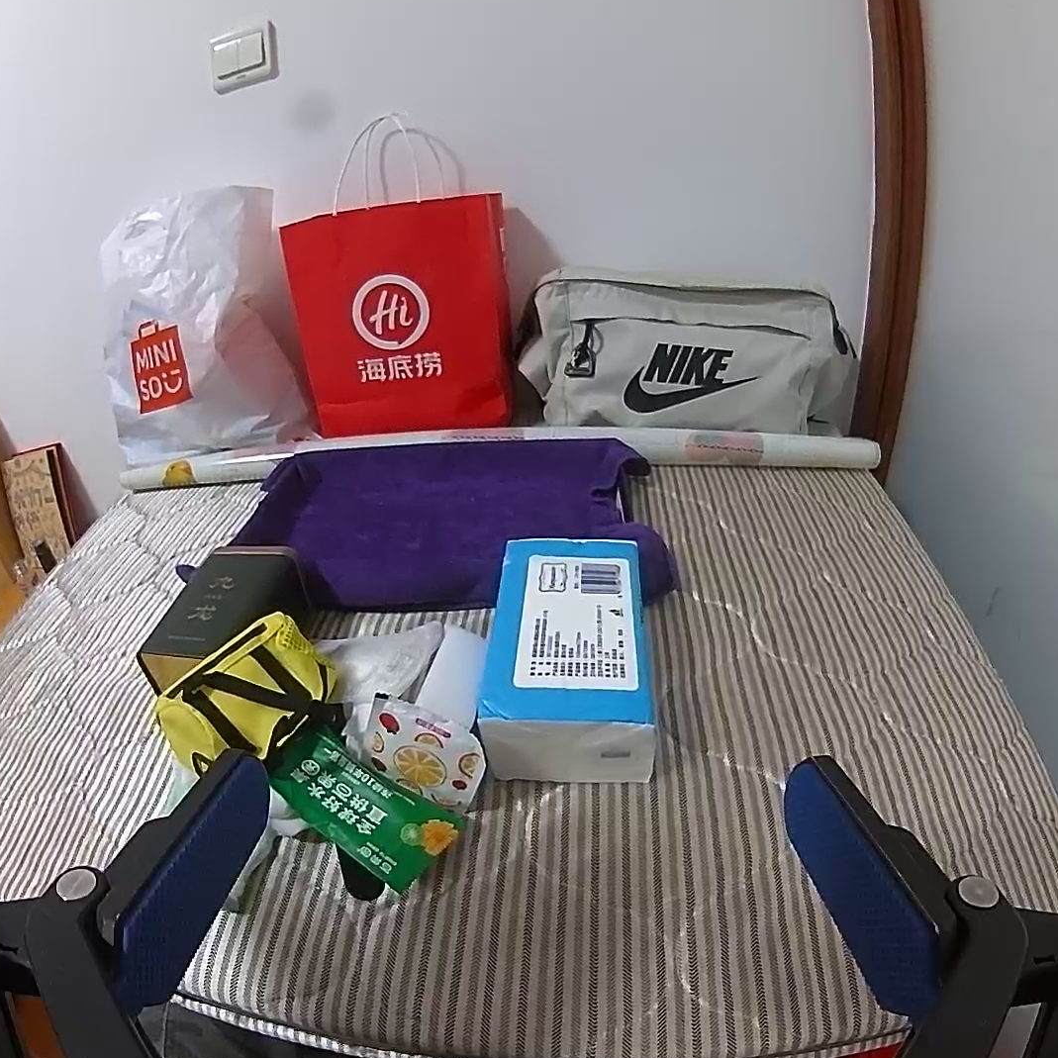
Prompt: Does a 1 inch opening suffice to grasp the fruit-printed packet seen at (x=435, y=758) across its width? Answer yes or no.
Response: no

Prompt: Guess how far the grey Nike pouch seen at (x=617, y=347) is from the lens. Reply in plain English.
Response: Roughly 23.4 inches from the viewpoint.

Prompt: i need the depth for the green printed packet seen at (x=364, y=813)
Reply in plain English.
Response: The green printed packet seen at (x=364, y=813) sits about 11.3 inches away.

